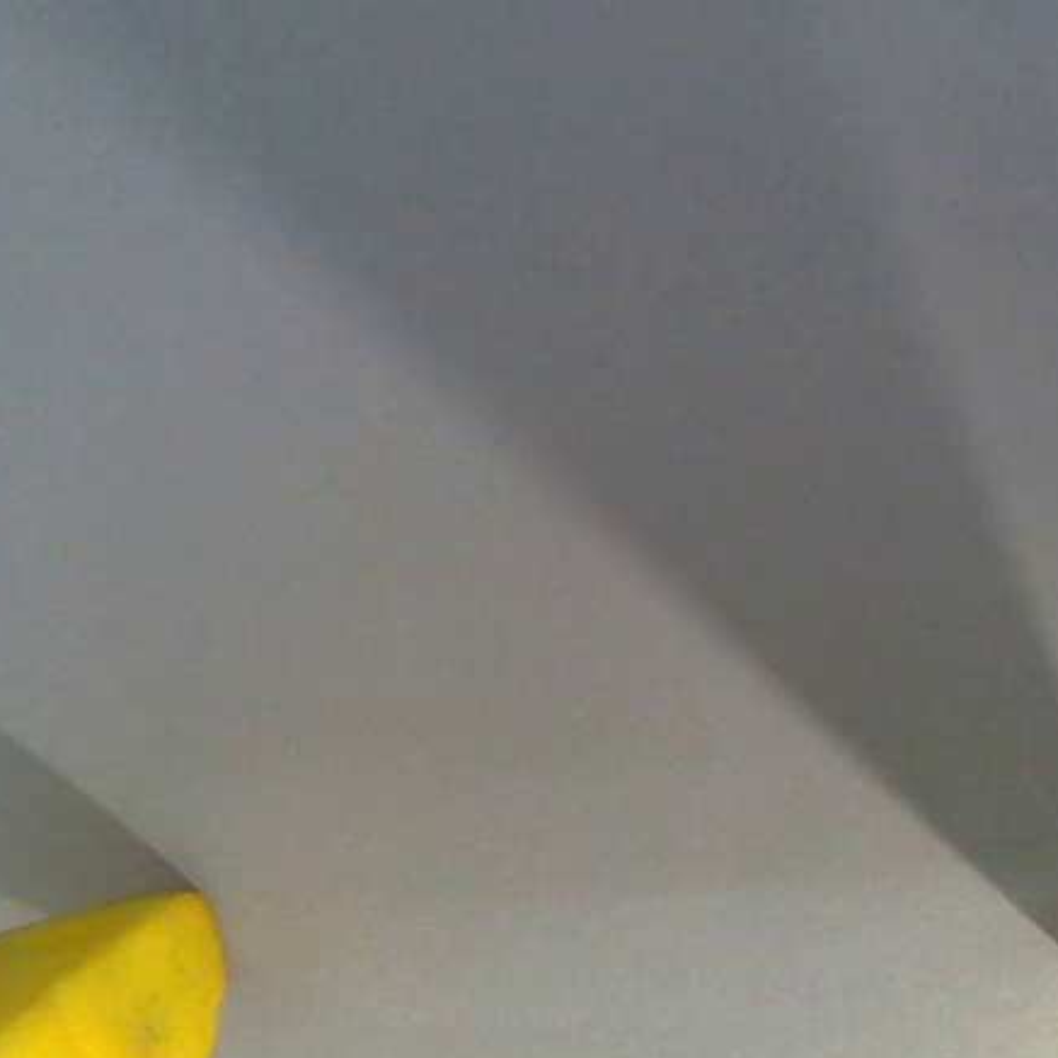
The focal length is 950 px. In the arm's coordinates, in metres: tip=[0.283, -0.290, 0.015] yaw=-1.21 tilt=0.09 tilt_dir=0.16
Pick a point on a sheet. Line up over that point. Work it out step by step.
Sheet: at (582, 485)
Going straight down, the gripper lands at: (654, 939)
Gap right in the picture ≈ -0.005 m
Gap up in the picture ≈ 0.046 m
Picture right, in the arm's axes = (cos(yaw), sin(yaw)) = (cos(-1.21), sin(-1.21)) = (0.353, -0.936)
Picture up, in the arm's axes = (-sin(yaw), cos(yaw)) = (0.936, 0.353)
Move = gap right × picture right + gap up × picture up = -0.005 × (0.353, -0.936) + 0.046 × (0.936, 0.353) = (0.041, 0.021) m
Target = tip + move = (0.283, -0.290) + (0.041, 0.021) = (0.324, -0.269) m
Distance to move = √(0.041² + 0.021²) = 0.046 m
Lined up already (within 0.02 m)? 0.046 ≥ 0.02, so no
